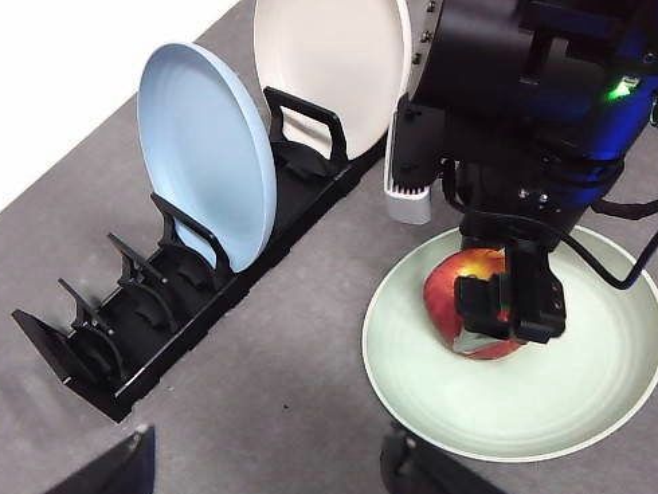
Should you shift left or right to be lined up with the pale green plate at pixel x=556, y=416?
right

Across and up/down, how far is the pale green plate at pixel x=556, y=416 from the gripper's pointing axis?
right 19.1 cm, down 13.0 cm

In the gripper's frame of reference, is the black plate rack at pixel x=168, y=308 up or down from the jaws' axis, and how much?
down 11.3 cm

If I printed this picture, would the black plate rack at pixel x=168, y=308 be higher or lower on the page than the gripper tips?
higher

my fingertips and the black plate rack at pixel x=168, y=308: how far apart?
44.3 cm

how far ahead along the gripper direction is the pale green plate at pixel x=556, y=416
24.5 cm

